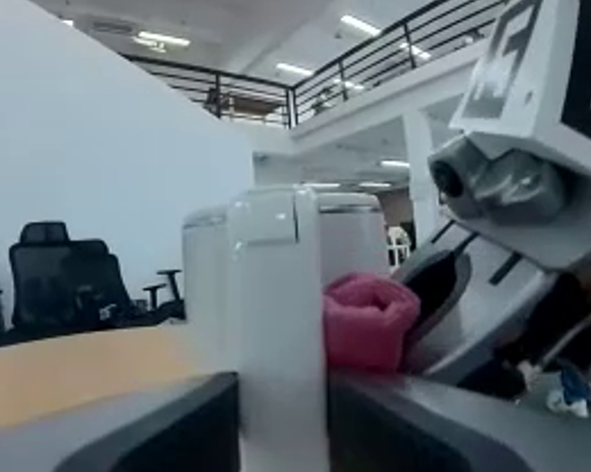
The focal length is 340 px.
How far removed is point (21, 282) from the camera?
196.7cm

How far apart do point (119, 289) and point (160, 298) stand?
438 millimetres

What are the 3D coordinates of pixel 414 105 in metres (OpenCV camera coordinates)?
(1.585, -1.701, 4.205)

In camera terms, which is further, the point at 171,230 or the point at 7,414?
the point at 171,230

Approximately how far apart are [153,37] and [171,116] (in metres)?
5.347

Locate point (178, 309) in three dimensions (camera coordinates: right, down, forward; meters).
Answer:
(-0.947, 0.613, 2.699)

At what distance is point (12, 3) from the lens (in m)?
2.150

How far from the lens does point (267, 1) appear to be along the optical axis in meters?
6.489

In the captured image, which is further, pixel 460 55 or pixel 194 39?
pixel 194 39

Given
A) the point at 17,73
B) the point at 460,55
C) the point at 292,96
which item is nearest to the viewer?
the point at 17,73

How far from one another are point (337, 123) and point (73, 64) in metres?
3.858

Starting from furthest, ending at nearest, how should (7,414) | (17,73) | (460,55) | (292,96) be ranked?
(292,96)
(460,55)
(17,73)
(7,414)

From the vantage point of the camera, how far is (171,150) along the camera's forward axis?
321.6 centimetres

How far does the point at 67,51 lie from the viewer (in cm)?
252.5

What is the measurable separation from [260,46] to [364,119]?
157.59 inches

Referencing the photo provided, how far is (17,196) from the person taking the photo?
229.9cm

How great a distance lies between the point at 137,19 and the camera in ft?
21.370

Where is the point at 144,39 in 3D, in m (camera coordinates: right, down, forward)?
(-3.528, -4.566, 6.837)

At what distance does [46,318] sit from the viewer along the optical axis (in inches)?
81.05

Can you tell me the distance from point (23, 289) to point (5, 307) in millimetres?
285

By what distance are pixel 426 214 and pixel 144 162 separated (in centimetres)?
342.9

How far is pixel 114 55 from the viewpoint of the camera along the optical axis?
2824 mm

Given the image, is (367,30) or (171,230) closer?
(171,230)
